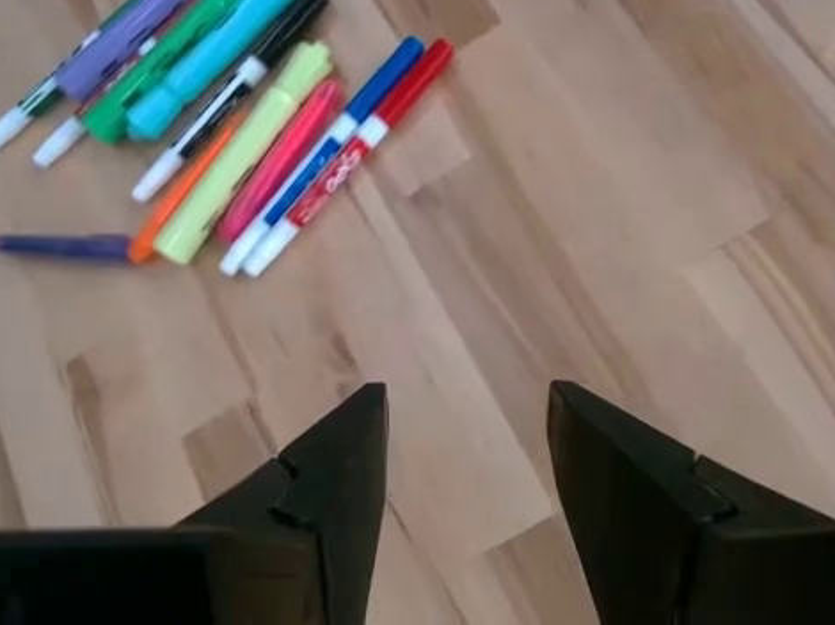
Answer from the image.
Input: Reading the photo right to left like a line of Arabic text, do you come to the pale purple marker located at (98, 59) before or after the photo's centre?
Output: after
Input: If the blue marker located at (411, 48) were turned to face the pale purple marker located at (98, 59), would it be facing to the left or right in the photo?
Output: left
